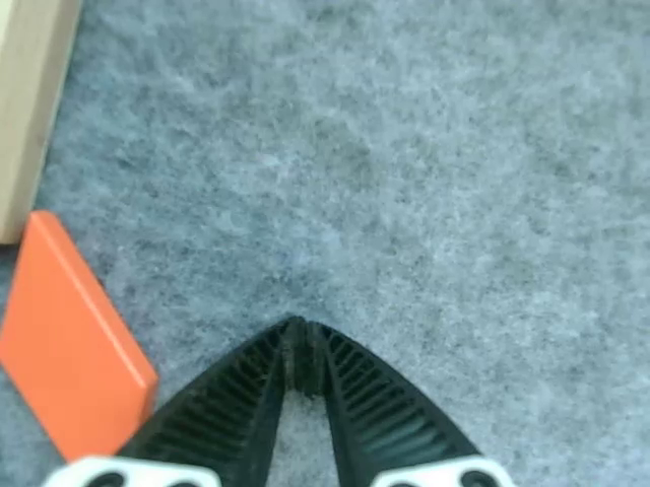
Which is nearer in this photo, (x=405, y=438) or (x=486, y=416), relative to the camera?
(x=405, y=438)

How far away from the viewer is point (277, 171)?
0.446ft

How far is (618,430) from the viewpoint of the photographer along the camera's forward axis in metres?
0.15

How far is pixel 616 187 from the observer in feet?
0.47

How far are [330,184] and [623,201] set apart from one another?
91 mm

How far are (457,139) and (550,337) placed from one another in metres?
0.07

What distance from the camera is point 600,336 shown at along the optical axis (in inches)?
5.69

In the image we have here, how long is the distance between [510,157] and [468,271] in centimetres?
3.7

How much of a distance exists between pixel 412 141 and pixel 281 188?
0.136 feet

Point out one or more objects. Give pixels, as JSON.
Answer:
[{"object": "orange parallelogram", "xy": [71, 350]}]

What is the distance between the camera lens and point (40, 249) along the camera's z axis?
118mm

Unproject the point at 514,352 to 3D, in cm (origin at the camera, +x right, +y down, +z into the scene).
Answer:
(5.5, 3.4, 14.3)

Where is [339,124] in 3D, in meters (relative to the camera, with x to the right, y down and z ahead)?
(0.000, -0.036, 0.136)

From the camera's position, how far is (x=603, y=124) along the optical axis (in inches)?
5.52

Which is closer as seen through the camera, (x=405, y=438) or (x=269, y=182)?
(x=405, y=438)

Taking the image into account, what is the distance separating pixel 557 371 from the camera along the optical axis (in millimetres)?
144

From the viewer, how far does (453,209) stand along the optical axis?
0.14m
